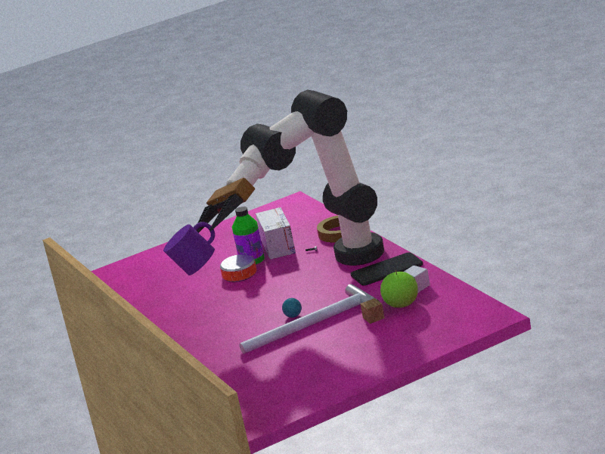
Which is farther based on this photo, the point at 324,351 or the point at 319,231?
the point at 319,231

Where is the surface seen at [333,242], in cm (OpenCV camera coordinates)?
(7.7, 3.8, 397.6)

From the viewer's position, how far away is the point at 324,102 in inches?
143.86

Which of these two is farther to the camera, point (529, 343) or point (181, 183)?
point (181, 183)

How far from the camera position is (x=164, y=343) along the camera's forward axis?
11.099 ft

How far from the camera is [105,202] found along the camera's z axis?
6213mm

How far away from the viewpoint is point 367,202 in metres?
3.794

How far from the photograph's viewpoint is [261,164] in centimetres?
369.5

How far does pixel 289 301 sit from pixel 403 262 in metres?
0.320

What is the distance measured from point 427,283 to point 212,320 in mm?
497

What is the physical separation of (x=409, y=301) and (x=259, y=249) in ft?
1.678

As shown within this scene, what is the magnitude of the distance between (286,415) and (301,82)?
395.2 centimetres

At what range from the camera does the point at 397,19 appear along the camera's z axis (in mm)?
7663

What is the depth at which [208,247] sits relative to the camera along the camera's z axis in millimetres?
3574

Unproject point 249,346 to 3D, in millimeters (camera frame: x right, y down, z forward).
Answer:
(-114, 260, 3524)

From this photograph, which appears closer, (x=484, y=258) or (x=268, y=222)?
(x=268, y=222)

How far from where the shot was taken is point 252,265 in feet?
12.701
